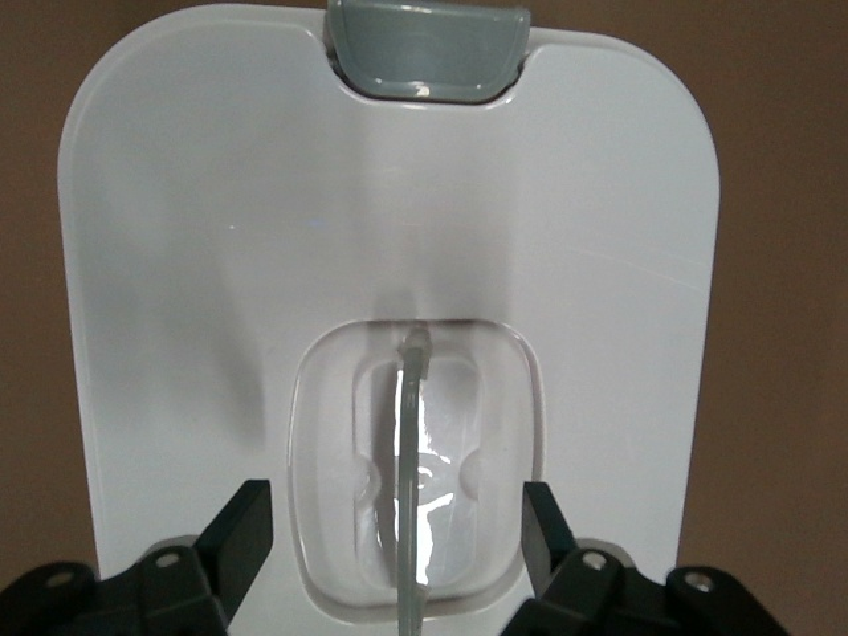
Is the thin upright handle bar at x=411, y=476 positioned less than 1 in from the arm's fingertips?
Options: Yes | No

No

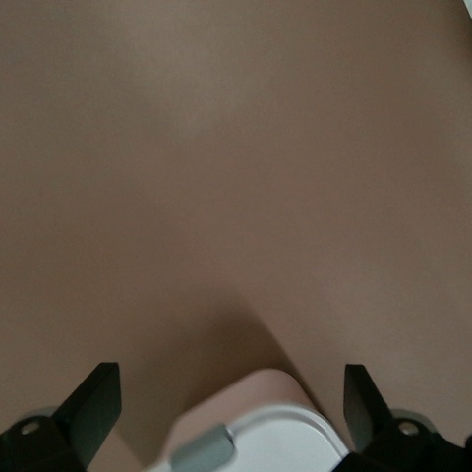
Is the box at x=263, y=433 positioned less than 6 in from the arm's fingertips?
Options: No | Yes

No

